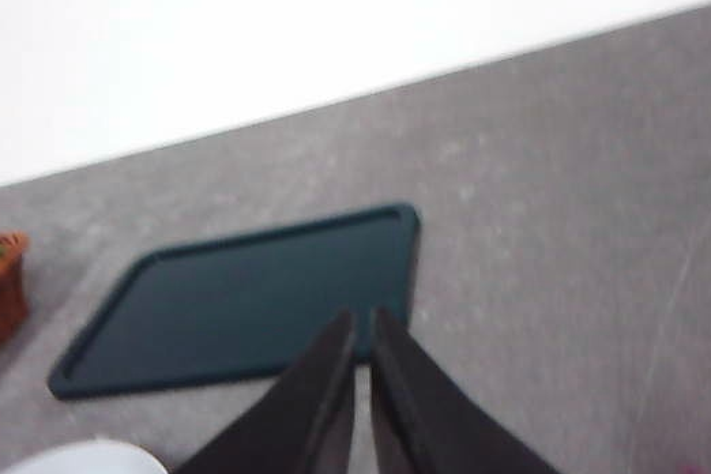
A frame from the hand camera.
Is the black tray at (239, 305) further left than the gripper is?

yes

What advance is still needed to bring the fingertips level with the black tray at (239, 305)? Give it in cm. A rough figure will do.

28

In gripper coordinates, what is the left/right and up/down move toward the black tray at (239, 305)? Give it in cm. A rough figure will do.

left 9, then down 17

